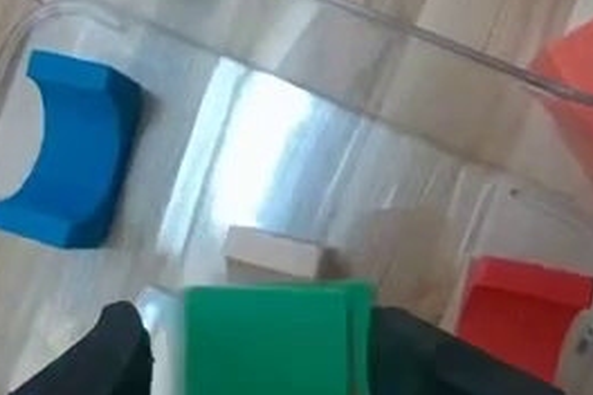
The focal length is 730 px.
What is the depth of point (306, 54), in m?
0.250
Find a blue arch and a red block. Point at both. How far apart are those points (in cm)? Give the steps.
Blue arch: pixel (66, 144), depth ≈ 24.8 cm
Red block: pixel (524, 313), depth ≈ 20.3 cm
Gap across the image ≈ 14.5 cm
Depth gap = 24.8 - 20.3 = 4.5 cm
Straight-line distance = sqrt(gap across the image^2 + depth gap^2) = sqrt(14.5^2 + 4.5^2) = 15.2 cm
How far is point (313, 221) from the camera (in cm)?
24.7
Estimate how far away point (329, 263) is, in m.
0.242
